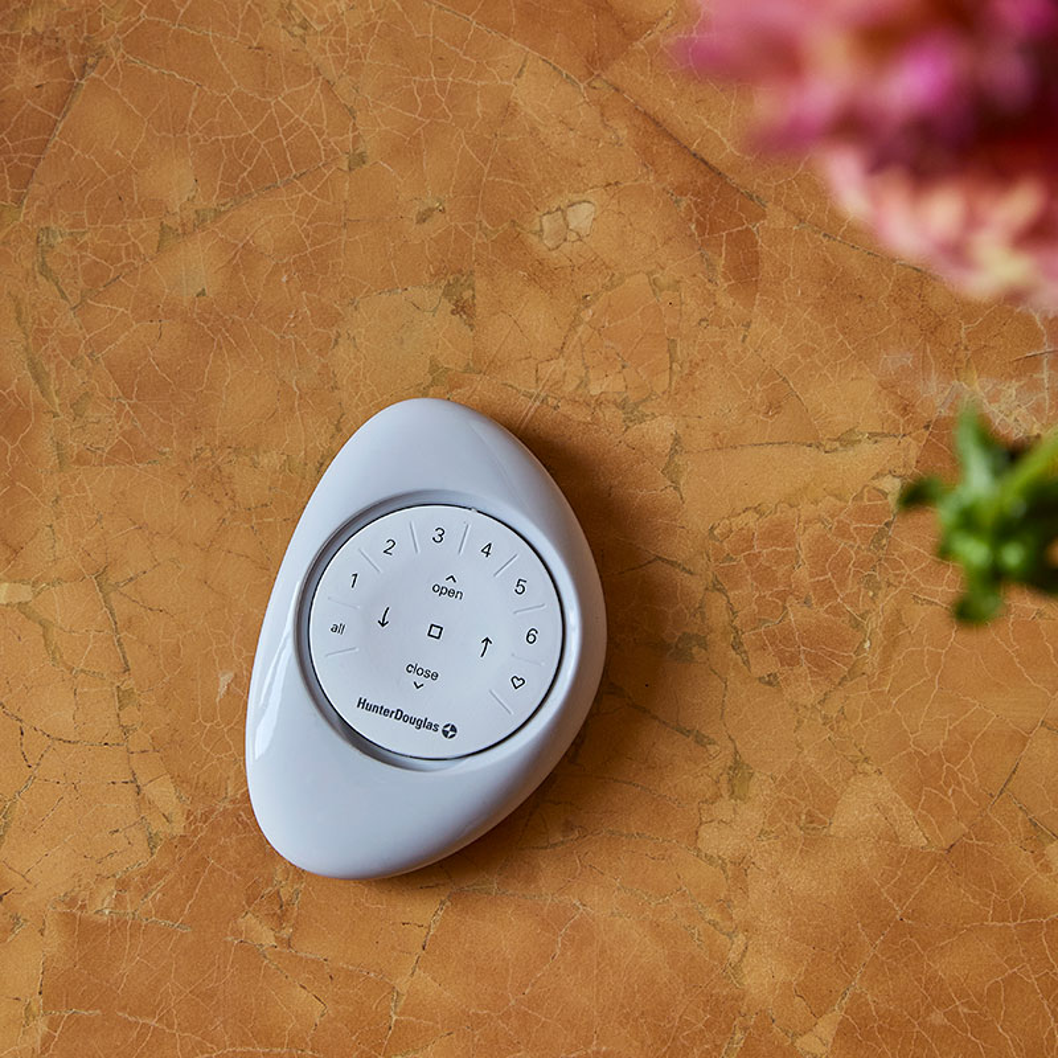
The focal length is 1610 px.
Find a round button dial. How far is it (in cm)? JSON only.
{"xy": [435, 632], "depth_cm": 36.9}
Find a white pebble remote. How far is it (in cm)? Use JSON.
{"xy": [421, 646], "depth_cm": 36.9}
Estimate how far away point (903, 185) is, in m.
0.20
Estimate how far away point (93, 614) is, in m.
0.40
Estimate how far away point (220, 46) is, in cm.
39.9
